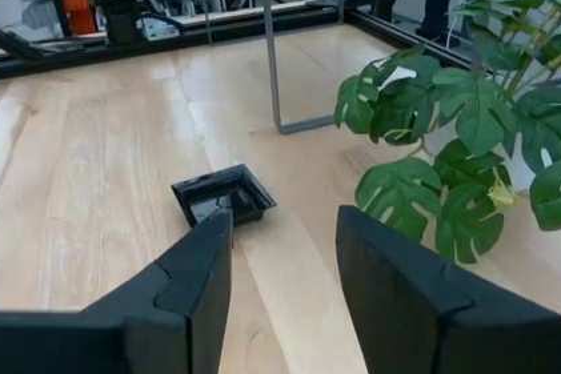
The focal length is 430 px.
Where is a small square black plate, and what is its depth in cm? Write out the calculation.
Location: (229, 188)
Opposite edges: (184, 211), (262, 188)
Span in the image = √((262 - 184)² + (211 - 188)²) = 81 px
True span ≈ 6.0 cm
Distance = focal length × true span / span in the image = 430 × 6.0 / 81 = 31.9 cm
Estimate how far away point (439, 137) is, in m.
0.259
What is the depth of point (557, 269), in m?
0.250
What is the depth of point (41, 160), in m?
0.416
